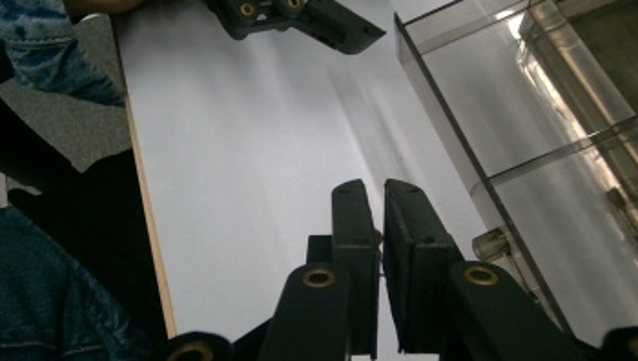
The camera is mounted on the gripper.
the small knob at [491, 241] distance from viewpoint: 141 millimeters
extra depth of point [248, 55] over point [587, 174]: 52 millimeters
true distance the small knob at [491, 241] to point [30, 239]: 311 millimeters
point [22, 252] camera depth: 272 millimeters
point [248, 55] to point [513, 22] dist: 157 millimeters
